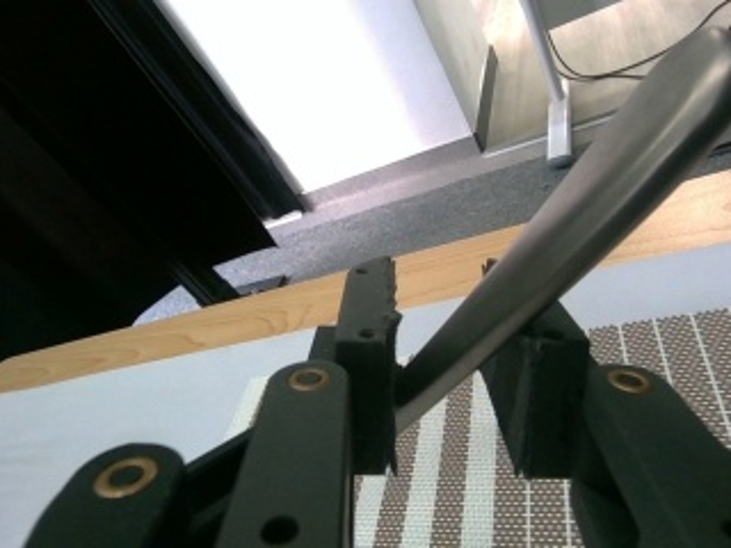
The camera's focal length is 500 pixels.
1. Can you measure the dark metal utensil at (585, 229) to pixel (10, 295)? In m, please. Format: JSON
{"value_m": 1.50}
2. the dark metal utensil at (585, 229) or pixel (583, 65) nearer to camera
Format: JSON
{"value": "dark metal utensil at (585, 229)"}
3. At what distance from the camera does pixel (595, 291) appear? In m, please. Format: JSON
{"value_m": 0.21}
